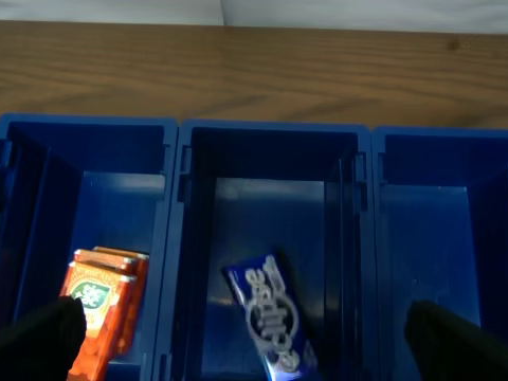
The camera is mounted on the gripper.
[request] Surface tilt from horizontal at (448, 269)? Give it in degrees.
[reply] 2
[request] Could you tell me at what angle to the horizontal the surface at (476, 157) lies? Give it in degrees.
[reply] 87
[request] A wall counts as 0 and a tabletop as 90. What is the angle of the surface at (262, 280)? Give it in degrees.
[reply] 83
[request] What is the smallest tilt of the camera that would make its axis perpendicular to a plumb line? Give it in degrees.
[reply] 75
